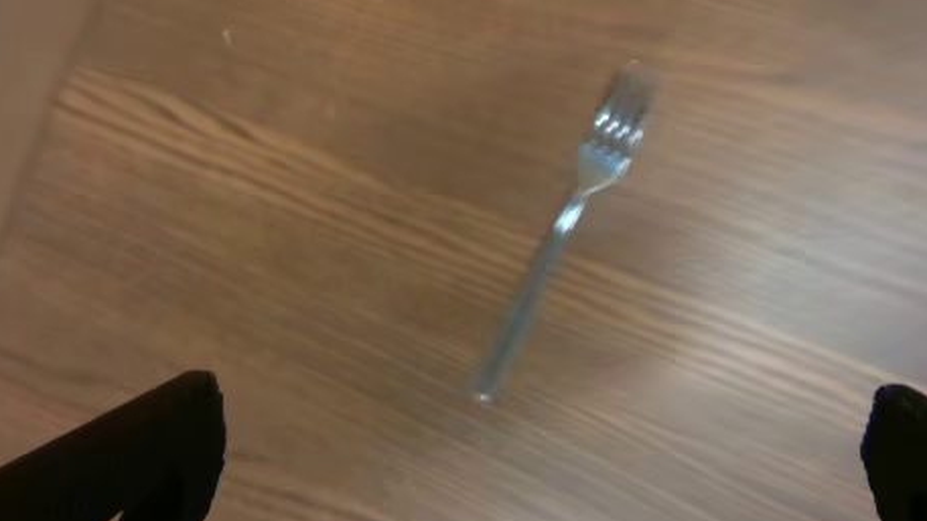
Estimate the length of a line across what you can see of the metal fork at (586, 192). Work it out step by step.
Actual size ≈ 18.9 cm
Endpoints: (485, 402), (646, 69)
Size in pixels = √((646 − 485)² + (402 − 69)²) = 370 px
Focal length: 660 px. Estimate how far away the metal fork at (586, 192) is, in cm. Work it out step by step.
Distance = focal length × actual size / size in pixels = 660 × 18.9 / 370 = 33.7 cm
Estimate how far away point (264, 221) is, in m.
0.358
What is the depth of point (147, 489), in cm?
7.8
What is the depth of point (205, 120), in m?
0.368
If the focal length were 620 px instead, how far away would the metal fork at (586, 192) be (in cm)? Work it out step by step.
Distance = focal length × actual size / size in pixels = 620 × 18.9 / 370 = 31.7 cm
